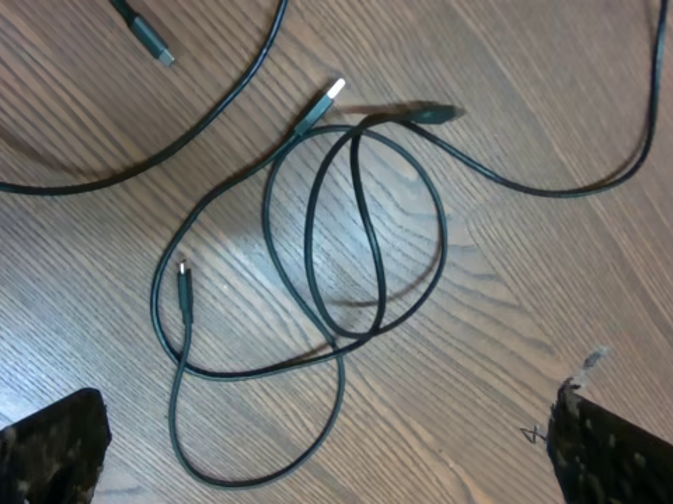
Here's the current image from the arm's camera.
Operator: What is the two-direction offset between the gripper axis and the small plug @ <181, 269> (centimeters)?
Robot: Left: 8.8 cm, down: 5.5 cm.
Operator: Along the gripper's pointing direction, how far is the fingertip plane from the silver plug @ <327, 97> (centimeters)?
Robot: 20.8 cm.
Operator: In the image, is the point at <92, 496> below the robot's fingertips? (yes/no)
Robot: Yes.
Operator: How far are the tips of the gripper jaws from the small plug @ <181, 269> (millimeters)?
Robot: 195 mm.
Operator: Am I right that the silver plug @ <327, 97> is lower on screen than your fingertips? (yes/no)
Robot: No.
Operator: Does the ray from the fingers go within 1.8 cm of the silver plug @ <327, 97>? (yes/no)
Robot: No.
